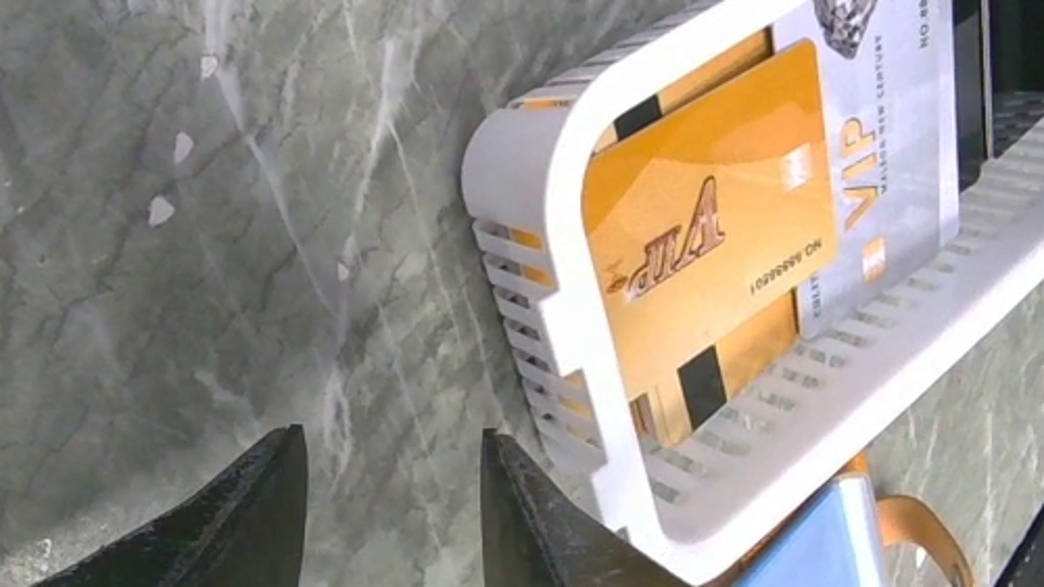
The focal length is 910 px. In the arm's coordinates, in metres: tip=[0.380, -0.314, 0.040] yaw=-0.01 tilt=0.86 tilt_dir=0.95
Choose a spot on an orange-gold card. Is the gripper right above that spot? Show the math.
Orange-gold card: pixel (702, 243)
Going straight down, the gripper lands at: (321, 410)
Offset right in the picture ≈ 0.080 m
Offset up in the picture ≈ 0.029 m
Picture right, in the arm's axes = (cos(yaw), sin(yaw)) = (cos(-0.01), sin(-0.01)) = (1.000, -0.010)
Picture up, in the arm's axes = (-sin(yaw), cos(yaw)) = (0.010, 1.000)
Move = offset right × picture right + offset up × picture up = 0.080 × (1.000, -0.010) + 0.029 × (0.010, 1.000) = (0.080, 0.028) m
New position = tip + move = (0.380, -0.314) + (0.080, 0.028) = (0.460, -0.286) m
Distance to move = √(0.080² + 0.028²) = 0.085 m
Lined up (within 0.02 m)? 0.085 ≥ 0.02, so no
